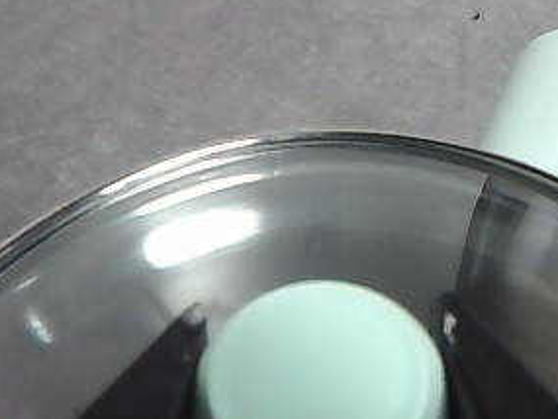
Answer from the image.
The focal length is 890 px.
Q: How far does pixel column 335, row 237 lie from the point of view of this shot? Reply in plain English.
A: The depth of pixel column 335, row 237 is 0.192 meters.
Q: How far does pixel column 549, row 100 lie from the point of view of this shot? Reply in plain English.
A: The depth of pixel column 549, row 100 is 0.221 meters.
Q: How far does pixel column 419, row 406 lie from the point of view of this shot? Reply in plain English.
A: The depth of pixel column 419, row 406 is 0.105 meters.
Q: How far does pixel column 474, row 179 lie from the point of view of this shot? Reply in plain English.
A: The depth of pixel column 474, row 179 is 0.189 meters.
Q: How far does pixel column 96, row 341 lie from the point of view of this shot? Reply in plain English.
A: The depth of pixel column 96, row 341 is 0.181 meters.
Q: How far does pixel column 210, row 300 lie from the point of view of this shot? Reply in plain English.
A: The depth of pixel column 210, row 300 is 0.187 meters.
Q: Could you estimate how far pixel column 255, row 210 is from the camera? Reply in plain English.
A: The camera is separated from pixel column 255, row 210 by 0.193 meters.
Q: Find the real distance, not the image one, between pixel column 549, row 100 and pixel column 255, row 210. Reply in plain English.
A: The straight-line distance between pixel column 549, row 100 and pixel column 255, row 210 is 0.083 meters.
